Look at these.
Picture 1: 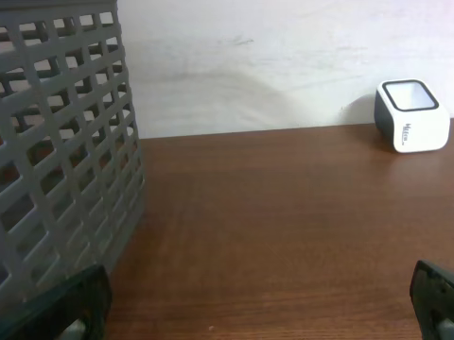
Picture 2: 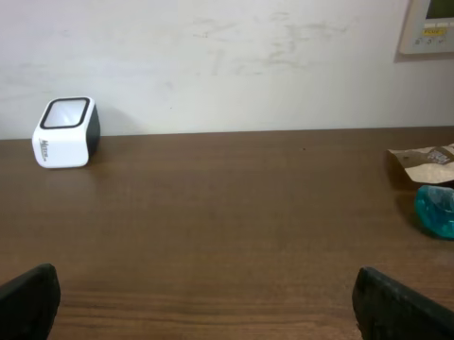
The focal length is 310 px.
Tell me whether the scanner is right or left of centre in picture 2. Left
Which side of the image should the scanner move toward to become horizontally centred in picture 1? Left
